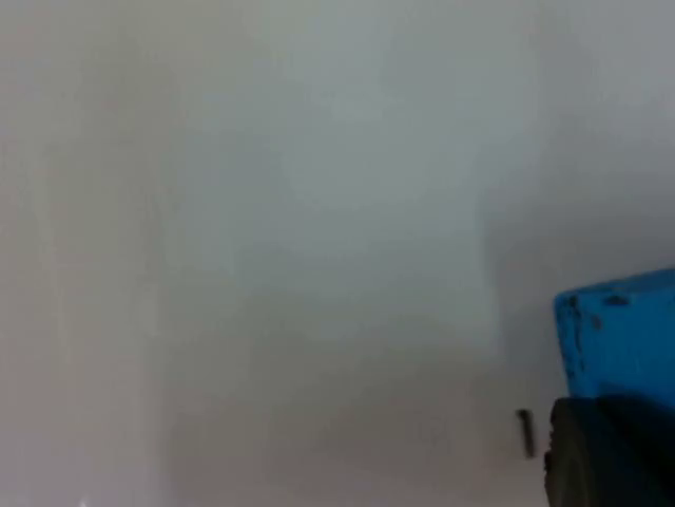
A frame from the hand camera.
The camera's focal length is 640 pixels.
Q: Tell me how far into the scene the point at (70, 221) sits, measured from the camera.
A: It's 12cm away.
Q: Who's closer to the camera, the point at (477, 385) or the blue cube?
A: The closer one is the blue cube.
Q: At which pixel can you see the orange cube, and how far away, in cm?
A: I can't tell, because I don't see any orange cube.
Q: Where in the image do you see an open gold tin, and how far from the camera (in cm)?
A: There isn't an open gold tin in this view.
